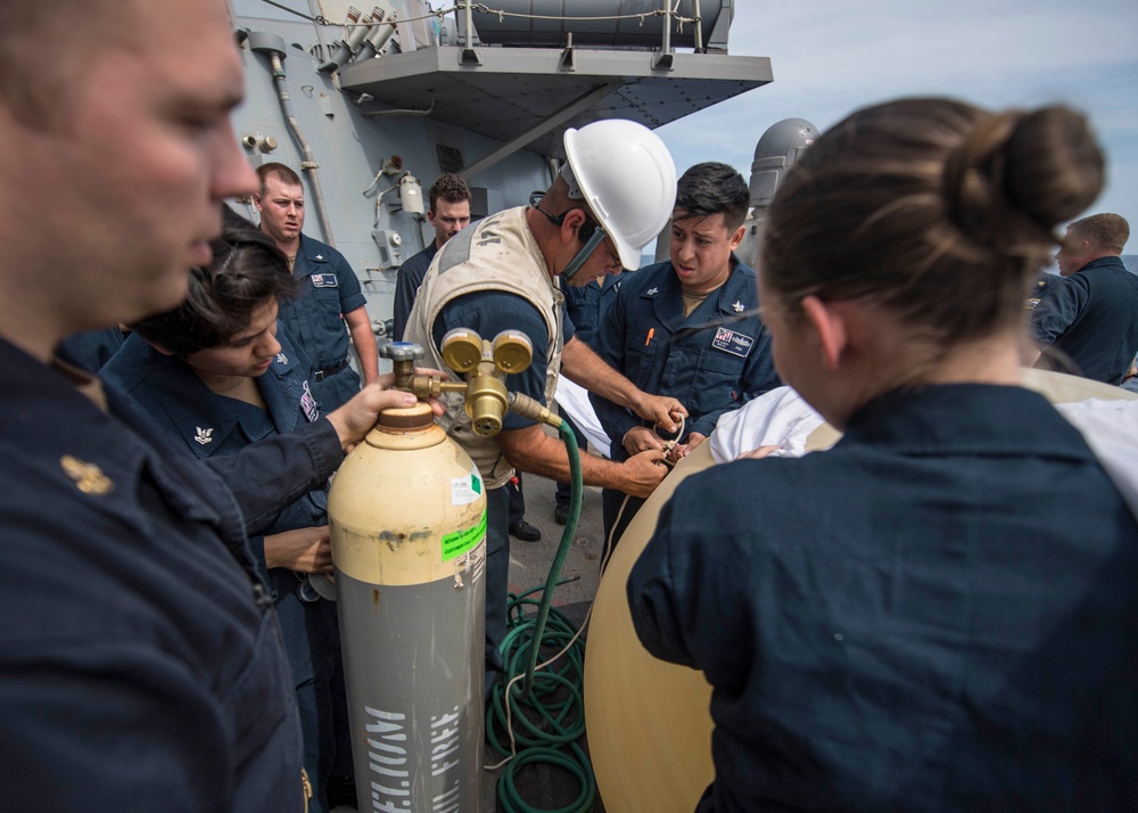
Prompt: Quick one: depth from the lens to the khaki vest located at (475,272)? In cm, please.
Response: 115.3 cm.

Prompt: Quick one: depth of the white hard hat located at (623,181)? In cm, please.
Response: 120.6 cm.

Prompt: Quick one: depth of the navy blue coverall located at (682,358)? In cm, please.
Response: 156.6 cm.

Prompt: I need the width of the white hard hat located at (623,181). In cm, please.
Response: 19.7 cm.

